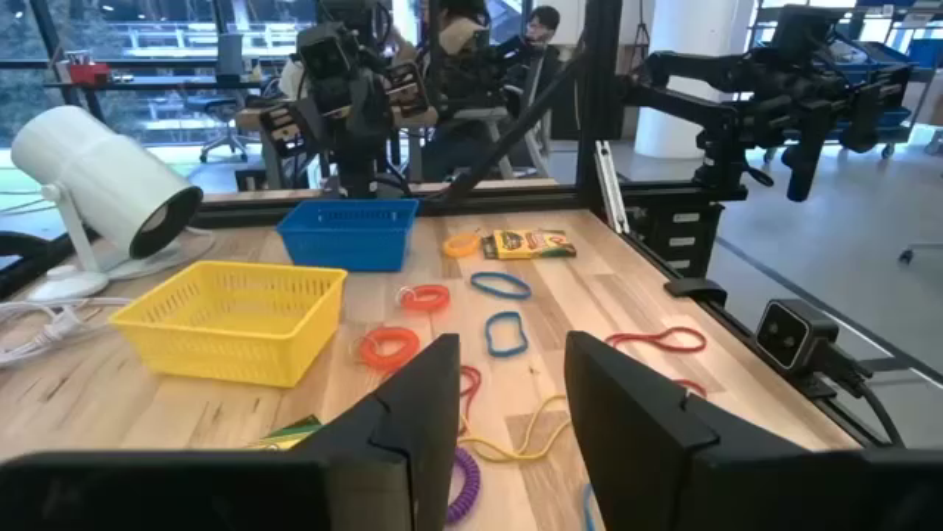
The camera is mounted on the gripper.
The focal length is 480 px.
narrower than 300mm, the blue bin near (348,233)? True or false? True.
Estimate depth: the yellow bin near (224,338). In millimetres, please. Maybe 346mm.
